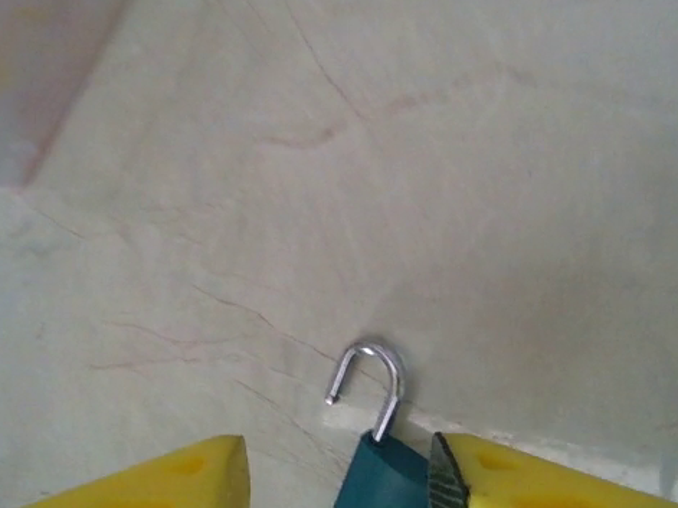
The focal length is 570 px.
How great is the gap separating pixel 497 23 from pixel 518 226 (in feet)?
0.147

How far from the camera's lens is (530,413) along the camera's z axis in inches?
5.10

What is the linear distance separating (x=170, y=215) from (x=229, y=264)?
1.13 inches

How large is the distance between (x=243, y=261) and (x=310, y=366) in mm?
37

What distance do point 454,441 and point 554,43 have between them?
0.084 m

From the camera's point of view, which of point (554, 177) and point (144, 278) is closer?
point (554, 177)

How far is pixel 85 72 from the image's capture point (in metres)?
0.197

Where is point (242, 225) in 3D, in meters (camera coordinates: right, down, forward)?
(-0.029, -0.009, 0.167)

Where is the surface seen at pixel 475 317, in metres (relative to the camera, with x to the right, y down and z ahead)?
(0.032, 0.015, 0.134)

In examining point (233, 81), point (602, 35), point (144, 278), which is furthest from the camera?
point (144, 278)

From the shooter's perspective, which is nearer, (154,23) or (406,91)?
(406,91)

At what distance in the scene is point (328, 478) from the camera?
0.531 feet

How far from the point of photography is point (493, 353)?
5.22 inches

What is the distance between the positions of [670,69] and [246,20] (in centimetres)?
10.7

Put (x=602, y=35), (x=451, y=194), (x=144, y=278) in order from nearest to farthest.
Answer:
(x=602, y=35) < (x=451, y=194) < (x=144, y=278)

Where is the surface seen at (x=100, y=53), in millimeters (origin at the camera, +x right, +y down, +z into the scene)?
(-83, -69, 193)

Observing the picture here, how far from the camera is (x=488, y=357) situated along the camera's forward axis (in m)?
0.133

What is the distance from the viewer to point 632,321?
0.116 metres

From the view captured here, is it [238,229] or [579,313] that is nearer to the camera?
[579,313]

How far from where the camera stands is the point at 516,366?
0.130m

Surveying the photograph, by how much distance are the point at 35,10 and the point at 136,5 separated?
0.101 feet

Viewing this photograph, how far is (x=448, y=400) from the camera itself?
0.140 metres

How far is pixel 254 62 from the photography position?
0.159 m
